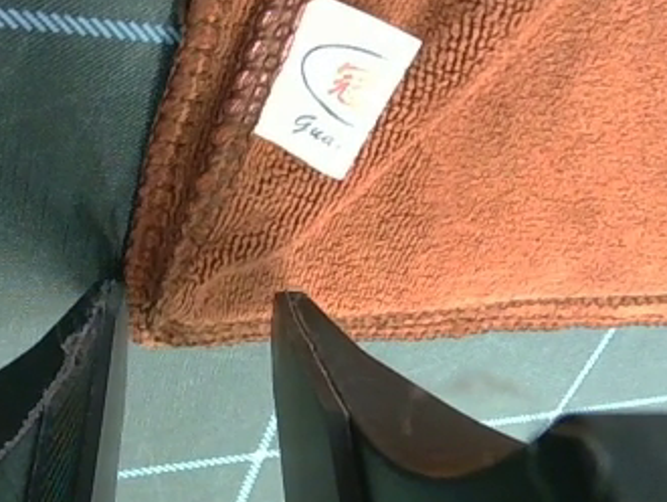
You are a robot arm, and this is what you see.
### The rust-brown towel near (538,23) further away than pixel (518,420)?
No

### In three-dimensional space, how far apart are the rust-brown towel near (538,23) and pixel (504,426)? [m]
About 0.148 m.

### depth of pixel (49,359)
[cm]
The camera is 10.2 cm from pixel (49,359).

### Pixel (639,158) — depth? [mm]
Pixel (639,158) sits about 184 mm away.

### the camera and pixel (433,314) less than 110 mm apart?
No

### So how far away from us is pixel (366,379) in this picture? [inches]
Approximately 4.0 in.

